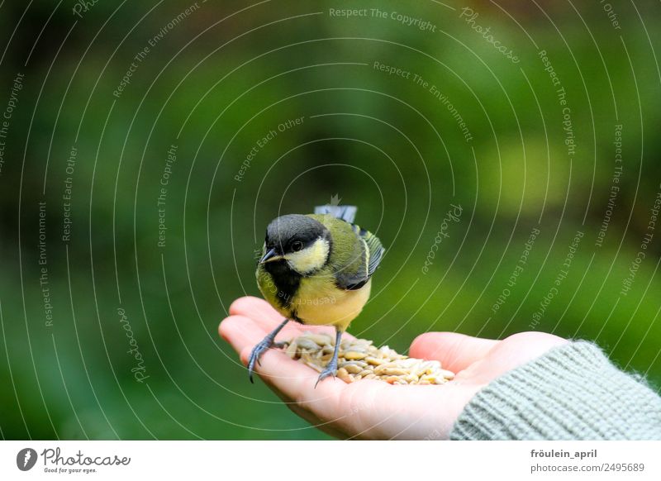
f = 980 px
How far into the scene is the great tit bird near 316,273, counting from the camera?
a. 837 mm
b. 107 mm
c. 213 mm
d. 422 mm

d. 422 mm

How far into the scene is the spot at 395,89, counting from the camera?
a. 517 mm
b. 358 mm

a. 517 mm

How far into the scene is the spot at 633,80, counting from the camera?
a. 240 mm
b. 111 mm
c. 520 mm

c. 520 mm

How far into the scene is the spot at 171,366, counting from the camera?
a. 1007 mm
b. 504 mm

b. 504 mm

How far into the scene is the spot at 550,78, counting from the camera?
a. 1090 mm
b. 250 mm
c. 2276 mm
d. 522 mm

d. 522 mm

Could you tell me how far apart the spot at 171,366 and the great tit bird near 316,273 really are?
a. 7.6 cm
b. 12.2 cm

b. 12.2 cm

